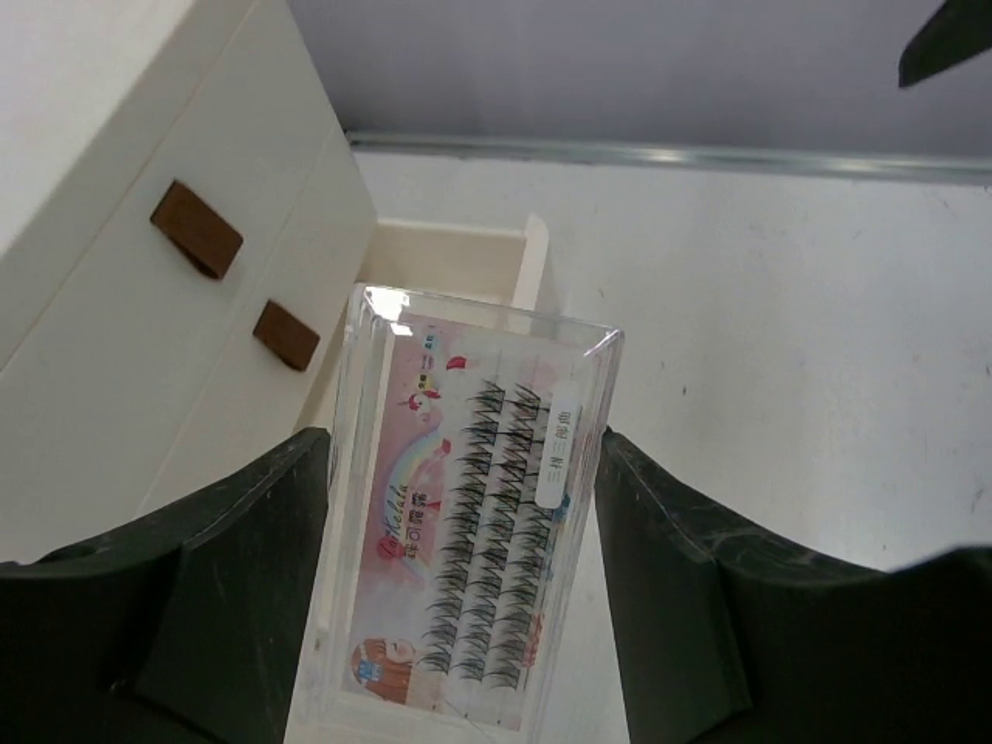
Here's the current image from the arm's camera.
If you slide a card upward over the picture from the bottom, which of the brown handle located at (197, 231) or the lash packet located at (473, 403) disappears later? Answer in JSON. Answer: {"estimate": "the brown handle"}
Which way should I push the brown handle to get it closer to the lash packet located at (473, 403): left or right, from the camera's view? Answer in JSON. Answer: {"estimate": "right"}
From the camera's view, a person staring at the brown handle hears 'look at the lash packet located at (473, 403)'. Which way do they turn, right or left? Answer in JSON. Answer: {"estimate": "right"}
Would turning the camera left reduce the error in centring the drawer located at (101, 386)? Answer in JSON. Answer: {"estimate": "yes"}
